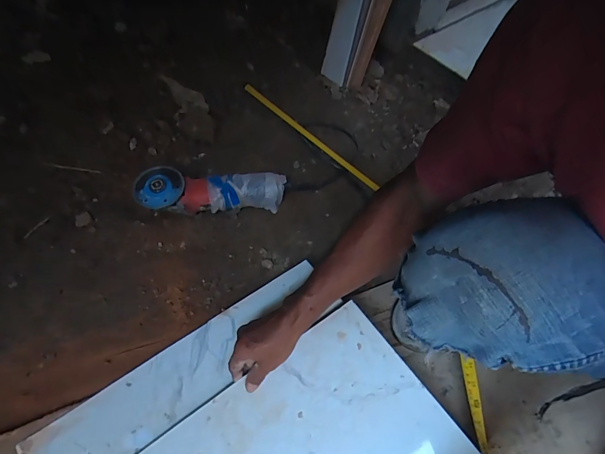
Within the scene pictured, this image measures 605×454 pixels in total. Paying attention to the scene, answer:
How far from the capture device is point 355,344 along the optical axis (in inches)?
19.51

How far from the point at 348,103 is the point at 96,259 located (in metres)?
0.699

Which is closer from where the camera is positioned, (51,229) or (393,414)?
(393,414)

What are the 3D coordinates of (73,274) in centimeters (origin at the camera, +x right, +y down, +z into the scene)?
(-43.1, 8.9, 62.4)

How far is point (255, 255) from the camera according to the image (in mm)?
649

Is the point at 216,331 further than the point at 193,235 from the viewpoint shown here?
No

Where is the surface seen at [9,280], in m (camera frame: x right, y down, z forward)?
(-0.545, 0.099, 0.618)

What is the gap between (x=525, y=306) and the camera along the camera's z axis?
0.197 m

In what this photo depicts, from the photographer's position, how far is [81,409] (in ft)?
1.608

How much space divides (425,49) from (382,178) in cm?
45.4

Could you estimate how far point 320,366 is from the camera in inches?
19.06

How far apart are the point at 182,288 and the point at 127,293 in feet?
0.313

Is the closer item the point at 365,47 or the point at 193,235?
the point at 193,235

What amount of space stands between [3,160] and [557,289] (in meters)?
1.034

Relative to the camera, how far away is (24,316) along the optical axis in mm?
584

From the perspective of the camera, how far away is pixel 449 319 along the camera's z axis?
0.223 metres

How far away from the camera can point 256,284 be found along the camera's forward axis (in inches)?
24.50

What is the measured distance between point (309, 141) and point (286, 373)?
518mm

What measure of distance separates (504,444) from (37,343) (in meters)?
0.749

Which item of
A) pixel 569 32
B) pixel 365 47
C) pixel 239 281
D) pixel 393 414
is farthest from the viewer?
pixel 365 47

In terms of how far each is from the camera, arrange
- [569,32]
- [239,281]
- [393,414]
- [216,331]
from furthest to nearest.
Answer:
[239,281] > [216,331] > [393,414] > [569,32]

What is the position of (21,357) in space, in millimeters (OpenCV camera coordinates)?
(-464, 215, 548)

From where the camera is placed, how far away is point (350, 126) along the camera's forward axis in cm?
84.6
